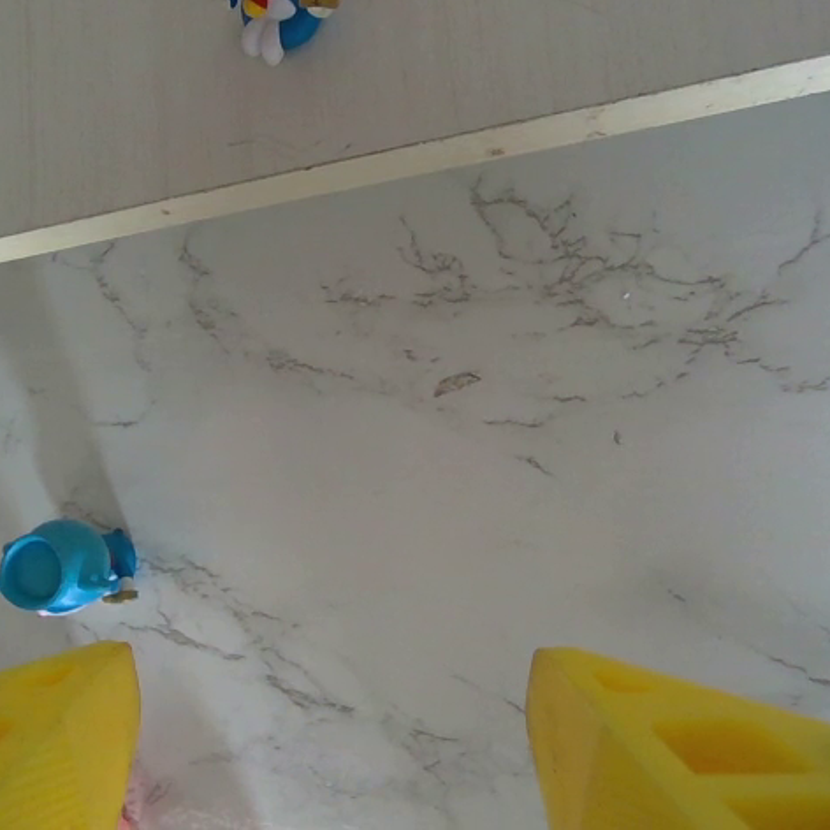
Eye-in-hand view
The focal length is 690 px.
Relative to the blue-and-white toy at x=280, y=13, which way is the blue toy at x=62, y=568 in the photo: right or left?
Answer: left
The blue-and-white toy at x=280, y=13 remains still. In the picture, must the blue toy at x=62, y=568 travel down or up to get to it?
Answer: up
